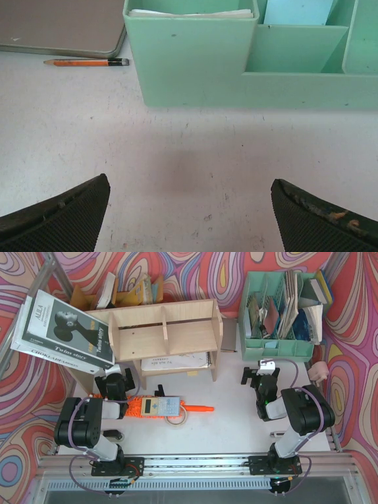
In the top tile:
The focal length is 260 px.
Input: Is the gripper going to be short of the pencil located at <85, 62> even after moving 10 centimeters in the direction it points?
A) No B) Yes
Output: B
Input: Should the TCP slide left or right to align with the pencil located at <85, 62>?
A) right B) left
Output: B
